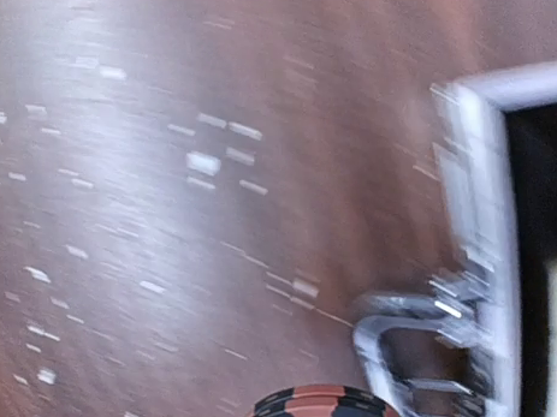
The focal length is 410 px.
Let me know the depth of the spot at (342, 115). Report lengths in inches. It's roughly 4.4 in from the lens.
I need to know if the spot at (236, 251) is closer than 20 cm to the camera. Yep.
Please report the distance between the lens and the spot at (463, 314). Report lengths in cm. 9.5 cm, roughly.
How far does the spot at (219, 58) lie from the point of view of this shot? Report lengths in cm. Roughly 11.1 cm from the viewpoint.
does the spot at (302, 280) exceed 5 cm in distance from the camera Yep.
